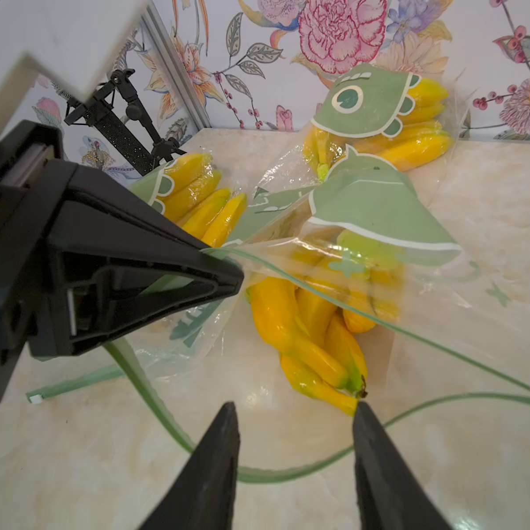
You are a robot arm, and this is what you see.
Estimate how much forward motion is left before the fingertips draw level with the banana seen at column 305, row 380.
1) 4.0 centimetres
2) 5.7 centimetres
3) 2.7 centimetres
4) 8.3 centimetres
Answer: 4
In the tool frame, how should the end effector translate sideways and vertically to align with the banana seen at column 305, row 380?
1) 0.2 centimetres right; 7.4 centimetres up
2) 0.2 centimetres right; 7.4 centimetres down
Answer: 2
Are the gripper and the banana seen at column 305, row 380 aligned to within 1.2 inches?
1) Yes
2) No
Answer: 2
